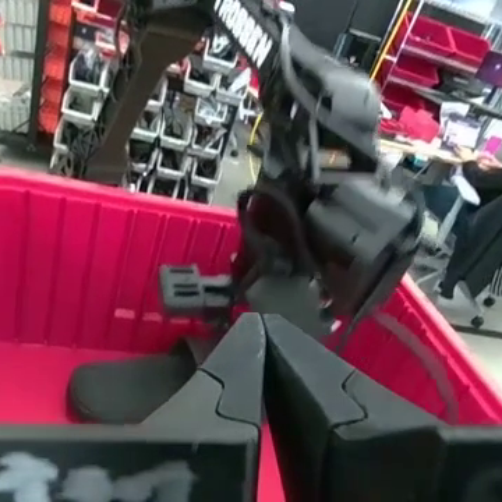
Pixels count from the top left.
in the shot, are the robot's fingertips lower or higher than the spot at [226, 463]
In the shot, the robot's fingertips appear higher than the spot at [226, 463].
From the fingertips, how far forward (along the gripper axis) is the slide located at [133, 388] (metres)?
0.29 m ahead.
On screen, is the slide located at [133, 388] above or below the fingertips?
The slide located at [133, 388] appears below the fingertips in the picture.
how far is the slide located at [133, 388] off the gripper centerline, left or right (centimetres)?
It comes to 10 cm to the left.
